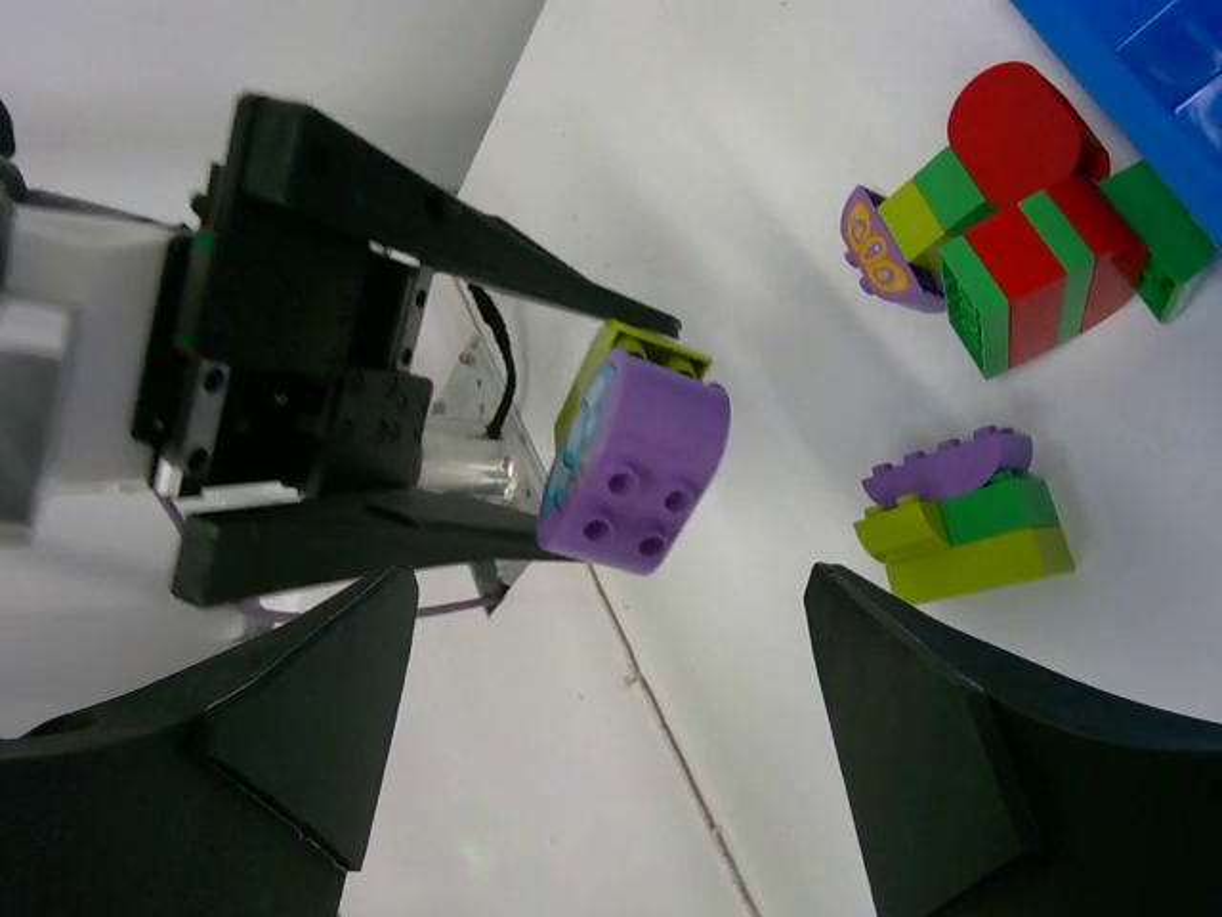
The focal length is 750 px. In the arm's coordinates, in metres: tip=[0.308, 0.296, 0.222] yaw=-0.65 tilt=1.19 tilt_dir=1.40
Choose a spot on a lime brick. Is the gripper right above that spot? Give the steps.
Lime brick: at (1024, 554)
Going straight down, the gripper lands at: (1022, 561)
Error right in the image ~ 0.000 m
Error up in the image ~ 0.003 m
Image right, in the arm's axes = (cos(yaw), sin(yaw)) = (cos(-0.65), sin(-0.65)) = (0.796, -0.605)
Image up, in the arm's axes = (-sin(yaw), cos(yaw)) = (0.605, 0.796)
Move = error right * image right + error up * image up = 0.000 * (0.796, -0.605) + 0.003 * (0.605, 0.796) = (0.002, 0.002) m
New position = tip + move = (0.308, 0.296) + (0.002, 0.002) = (0.310, 0.298) m
Distance to move = sqrt(0.002**2 + 0.002**2) = 0.003 m
Lined up (within 0.02 m)? 0.003 < 0.02, so yes
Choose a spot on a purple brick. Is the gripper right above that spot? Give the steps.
Purple brick: at (638, 459)
Going straight down, the gripper lands at: (1022, 561)
Error right in the image ~ -0.025 m
Error up in the image ~ 0.028 m
Image right, in the arm's axes = (cos(yaw), sin(yaw)) = (cos(-0.65), sin(-0.65)) = (0.796, -0.605)
Image up, in the arm's axes = (-sin(yaw), cos(yaw)) = (0.605, 0.796)
Move = error right * image right + error up * image up = -0.025 * (0.796, -0.605) + 0.028 * (0.605, 0.796) = (-0.003, 0.037) m
New position = tip + move = (0.308, 0.296) + (-0.003, 0.037) = (0.305, 0.333) m
Distance to move = sqrt((-0.003)**2 + 0.037**2) = 0.037 m
Lined up (within 0.02 m)? 0.037 >= 0.02, so no
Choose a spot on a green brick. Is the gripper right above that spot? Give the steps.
Green brick: at (1054, 228)
Going straight down, the gripper lands at: (1022, 561)
Error right in the image ~ 0.031 m
Error up in the image ~ 0.111 m
Image right, in the arm's axes = (cos(yaw), sin(yaw)) = (cos(-0.65), sin(-0.65)) = (0.796, -0.605)
Image up, in the arm's axes = (-sin(yaw), cos(yaw)) = (0.605, 0.796)
Move = error right * image right + error up * image up = 0.031 * (0.796, -0.605) + 0.111 * (0.605, 0.796) = (0.092, 0.070) m
New position = tip + move = (0.308, 0.296) + (0.092, 0.070) = (0.400, 0.366) m
Distance to move = sqrt(0.092**2 + 0.070**2) = 0.116 m
Lined up (within 0.02 m)? 0.116 >= 0.02, so no
